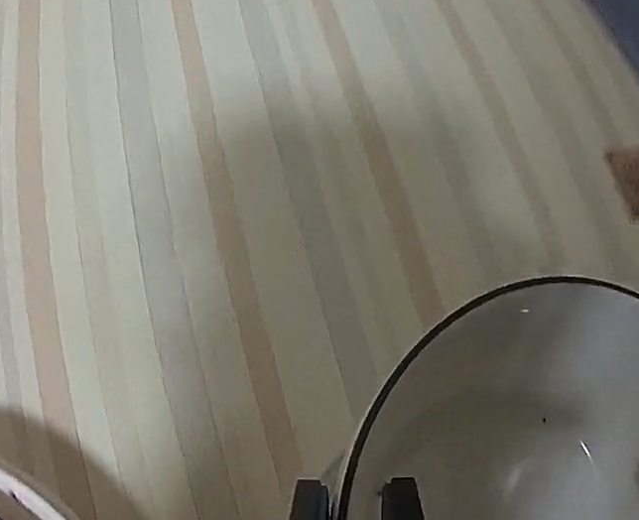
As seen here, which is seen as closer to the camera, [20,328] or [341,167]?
[20,328]

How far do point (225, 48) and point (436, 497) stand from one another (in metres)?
0.271

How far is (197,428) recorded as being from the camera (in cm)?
25.0

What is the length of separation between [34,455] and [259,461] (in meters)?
0.101

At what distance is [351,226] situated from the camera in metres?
0.296

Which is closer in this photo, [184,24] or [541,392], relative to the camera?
[541,392]

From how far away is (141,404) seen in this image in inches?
9.87

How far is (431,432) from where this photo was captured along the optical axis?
14.5 centimetres

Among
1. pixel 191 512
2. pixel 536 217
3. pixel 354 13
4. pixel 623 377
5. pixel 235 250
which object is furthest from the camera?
pixel 354 13

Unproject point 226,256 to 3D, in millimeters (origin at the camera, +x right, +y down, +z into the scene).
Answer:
(-43, -2, 281)

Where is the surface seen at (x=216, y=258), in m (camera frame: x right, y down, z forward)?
(-0.048, -0.001, 0.280)

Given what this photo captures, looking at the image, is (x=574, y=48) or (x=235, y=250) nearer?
(x=235, y=250)

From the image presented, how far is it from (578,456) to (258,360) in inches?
6.02

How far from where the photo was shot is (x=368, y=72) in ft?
1.098

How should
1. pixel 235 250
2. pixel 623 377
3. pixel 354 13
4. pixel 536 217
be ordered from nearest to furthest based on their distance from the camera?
1. pixel 623 377
2. pixel 235 250
3. pixel 536 217
4. pixel 354 13

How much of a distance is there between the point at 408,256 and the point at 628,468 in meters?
0.168

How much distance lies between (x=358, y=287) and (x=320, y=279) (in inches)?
0.71

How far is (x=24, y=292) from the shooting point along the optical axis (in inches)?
10.27

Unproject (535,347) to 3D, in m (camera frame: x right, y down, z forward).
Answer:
(0.055, 0.021, 0.146)

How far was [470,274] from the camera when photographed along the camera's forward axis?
0.297 metres

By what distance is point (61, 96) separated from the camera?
30.2 centimetres

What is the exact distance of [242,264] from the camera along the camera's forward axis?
0.922 feet

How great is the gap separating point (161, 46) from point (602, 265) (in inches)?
10.79
